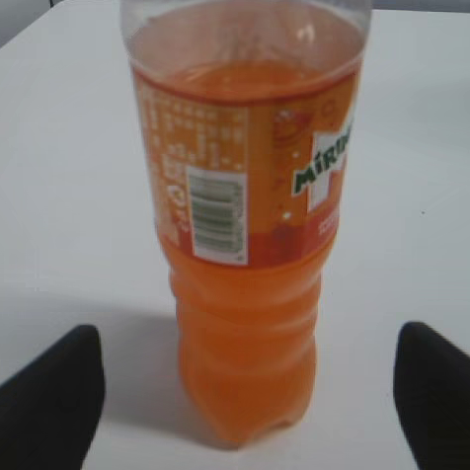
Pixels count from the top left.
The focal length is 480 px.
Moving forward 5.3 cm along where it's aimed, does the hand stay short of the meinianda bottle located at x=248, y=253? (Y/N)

N

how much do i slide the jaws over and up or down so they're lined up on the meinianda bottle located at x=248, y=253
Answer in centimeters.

Translate 0.0 cm right and 1.5 cm up.

